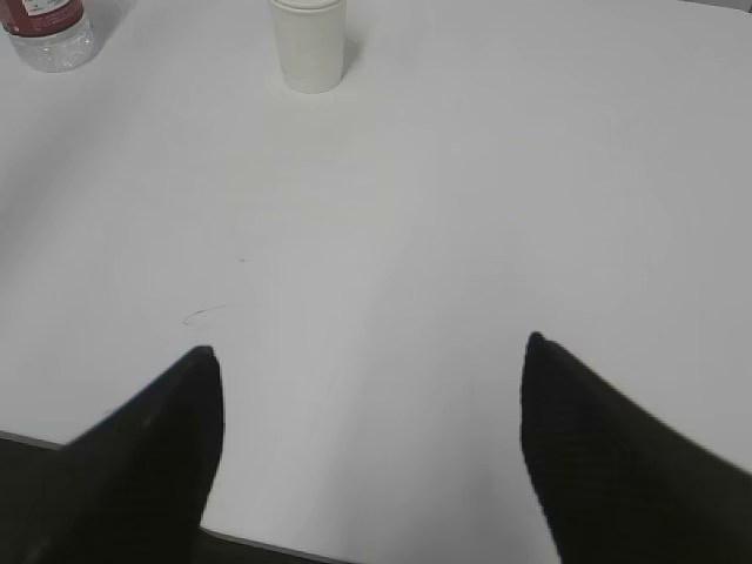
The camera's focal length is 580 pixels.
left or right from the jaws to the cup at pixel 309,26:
left
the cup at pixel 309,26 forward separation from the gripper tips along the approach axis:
37 cm
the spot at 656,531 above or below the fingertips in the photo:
below
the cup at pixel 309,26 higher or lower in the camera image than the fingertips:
higher
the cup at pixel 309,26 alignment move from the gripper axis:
left by 4 cm / up by 5 cm
